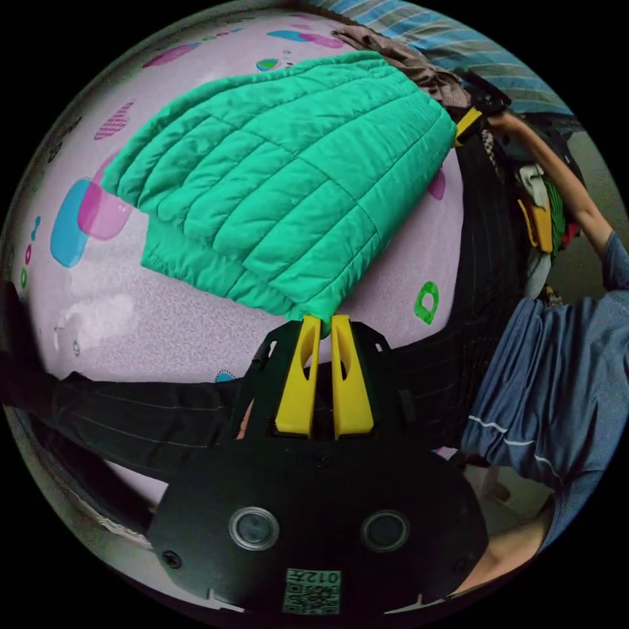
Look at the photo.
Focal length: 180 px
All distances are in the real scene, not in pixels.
How far do you reckon the spot at pixel (272,469) is from the spot at pixel (373,464)? Roughly is fine.
Roughly 31 millimetres.
camera to the spot at pixel (272,469) distance pls
Roughly is fine.
Roughly 43 millimetres.
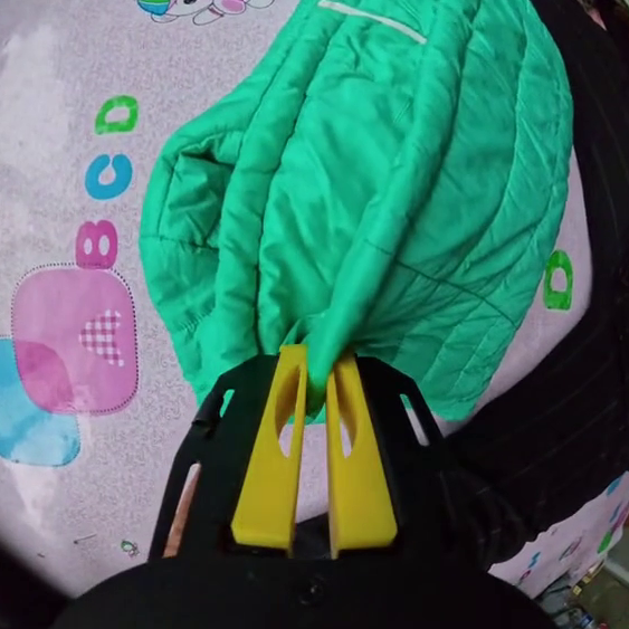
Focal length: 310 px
How far do you reckon the spot at pixel (394,446) is from the spot at pixel (171,178)? Roughly is fine.
Roughly 165 millimetres.
camera to the spot at pixel (130,369) distance pls
Roughly is fine.
Roughly 207 millimetres.
